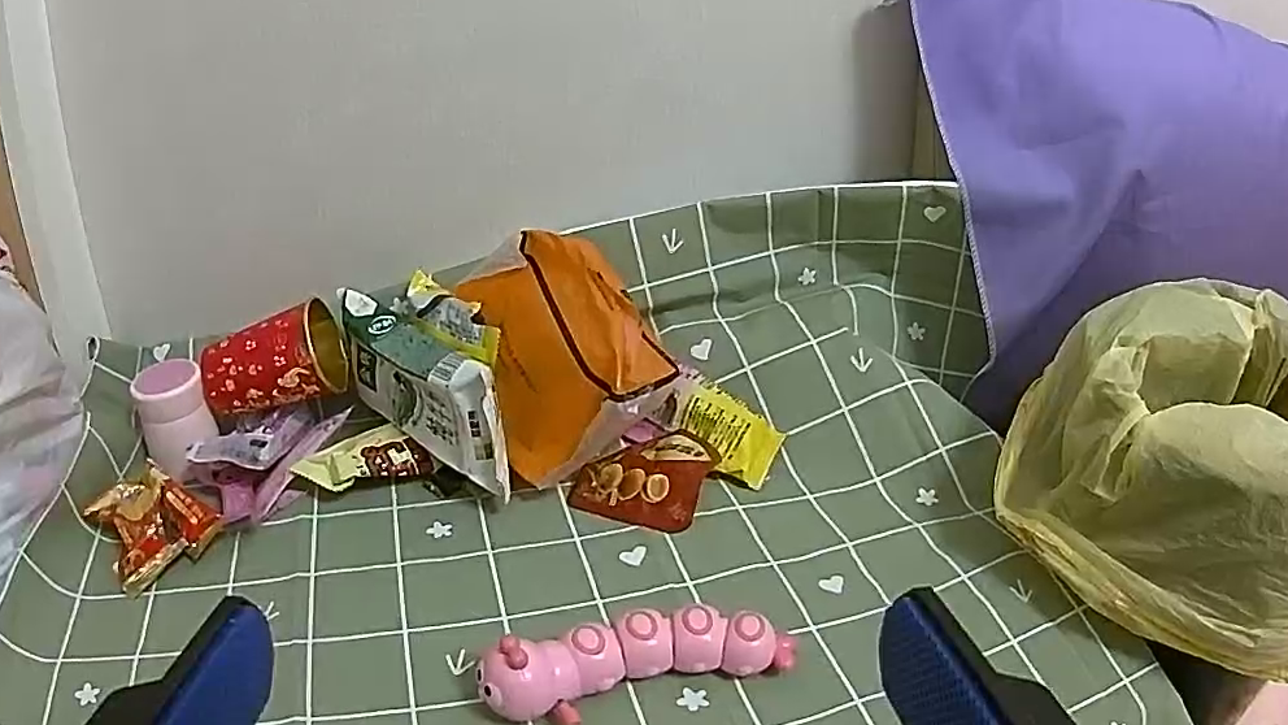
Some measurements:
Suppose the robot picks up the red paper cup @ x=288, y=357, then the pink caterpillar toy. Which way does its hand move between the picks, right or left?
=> right
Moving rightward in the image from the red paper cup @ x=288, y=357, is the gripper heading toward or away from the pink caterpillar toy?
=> toward
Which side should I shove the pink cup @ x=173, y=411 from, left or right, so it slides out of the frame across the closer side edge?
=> right
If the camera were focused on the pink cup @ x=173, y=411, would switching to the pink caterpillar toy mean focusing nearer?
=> yes
